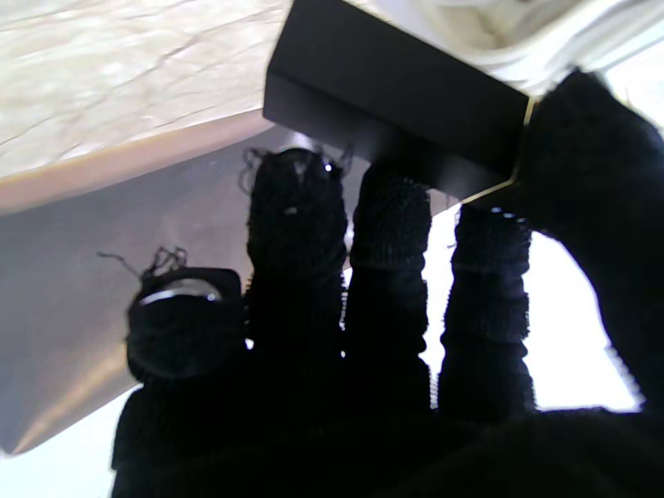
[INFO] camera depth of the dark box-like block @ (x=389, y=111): 8.0 cm
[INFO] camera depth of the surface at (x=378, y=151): 9.0 cm
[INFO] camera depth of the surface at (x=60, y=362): 34.3 cm
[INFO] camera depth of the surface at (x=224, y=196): 43.1 cm
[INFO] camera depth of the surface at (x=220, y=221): 42.3 cm
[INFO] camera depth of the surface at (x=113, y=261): 37.6 cm
